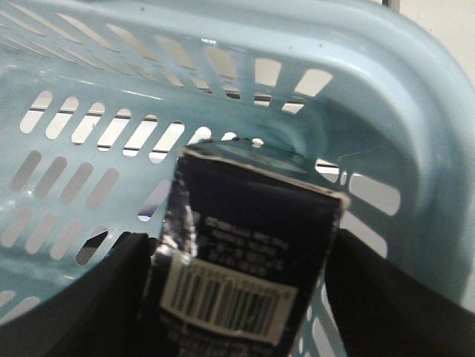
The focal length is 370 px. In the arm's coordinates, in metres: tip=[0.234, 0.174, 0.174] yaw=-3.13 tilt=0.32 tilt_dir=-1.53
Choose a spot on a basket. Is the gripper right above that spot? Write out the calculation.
Basket: at (387, 97)
Spot straight below the gripper: (237, 258)
Error right in the image ≈ 0.040 m
Error up in the image ≈ 0.051 m
Image right, in the arm's axes = (cos(yaw), sin(yaw)) = (cos(-3.13), sin(-3.13)) = (-1.000, -0.012)
Image up, in the arm's axes = (-sin(yaw), cos(yaw)) = (0.012, -1.000)
Move = error right * image right + error up * image up = 0.040 * (-1.000, -0.012) + 0.051 * (0.012, -1.000) = (-0.039, -0.051) m
Goal = tip + move = (0.234, 0.174) + (-0.039, -0.051) = (0.195, 0.123) m
Length of the move = sqrt((-0.039)^2 + (-0.051)^2) = 0.064 m
Lined up (within 0.02 m)? 0.064 >= 0.02, so no
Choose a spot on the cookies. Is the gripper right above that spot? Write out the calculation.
Cookies: at (245, 237)
Spot straight below the gripper: (237, 258)
Error right in the image ≈ 0.001 m
Error up in the image ≈ 0.015 m
Image right, in the arm's axes = (cos(yaw), sin(yaw)) = (cos(-3.13), sin(-3.13)) = (-1.000, -0.012)
Image up, in the arm's axes = (-sin(yaw), cos(yaw)) = (0.012, -1.000)
Move = error right * image right + error up * image up = 0.001 * (-1.000, -0.012) + 0.015 * (0.012, -1.000) = (-0.001, -0.015) m
Goal = tip + move = (0.234, 0.174) + (-0.001, -0.015) = (0.233, 0.159) m
Length of the move = sqrt((-0.001)^2 + (-0.015)^2) = 0.015 m
Lined up (within 0.02 m)? 0.015 < 0.02, so yes
